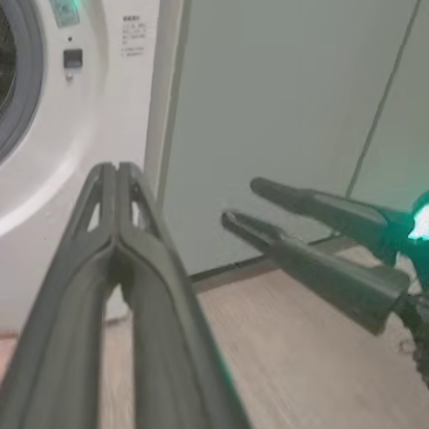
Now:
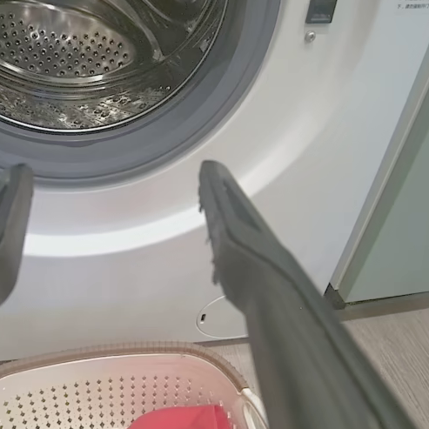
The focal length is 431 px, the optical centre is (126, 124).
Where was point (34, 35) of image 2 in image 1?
out of view
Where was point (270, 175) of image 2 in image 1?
[60, 183]
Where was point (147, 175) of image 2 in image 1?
out of view
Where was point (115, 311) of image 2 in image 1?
out of view
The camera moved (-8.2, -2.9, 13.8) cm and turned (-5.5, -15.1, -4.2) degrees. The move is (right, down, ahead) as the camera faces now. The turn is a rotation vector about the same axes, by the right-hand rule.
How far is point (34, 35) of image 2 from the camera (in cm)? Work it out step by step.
Match in image 1: out of view, so can't triangulate
Depth ≈ 71.4 cm
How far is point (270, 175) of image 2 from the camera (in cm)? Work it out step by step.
Match in image 1: (60, 183)
Lens distortion: small
Corrected for the turn = (60, 183) rotated by (5.5, 15.1, 4.2) degrees = (172, 140)
Disparity in x = 172 − 270 = -98 px
Pixels from centre = 172 − 126 = 46 px
Depth = (focal length × move right − pixels from centre × move ahead) ÷ disparity = (431 × (-8.2) − 46 × 13.8) ÷ (-98) = (-3534.2 − 634.8) ÷ (-98) = -4169 ÷ (-98) = 42.5 cm
